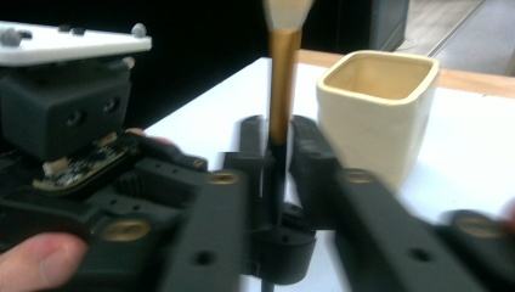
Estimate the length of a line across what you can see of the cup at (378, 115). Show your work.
True size ≈ 9.6 cm
Endpoints: (317, 101), (425, 127)
Apparent size = √((425 − 317)² + (127 − 101)²) = 111 px
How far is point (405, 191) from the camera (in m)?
0.260
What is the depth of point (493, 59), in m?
1.656
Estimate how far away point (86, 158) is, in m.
0.124
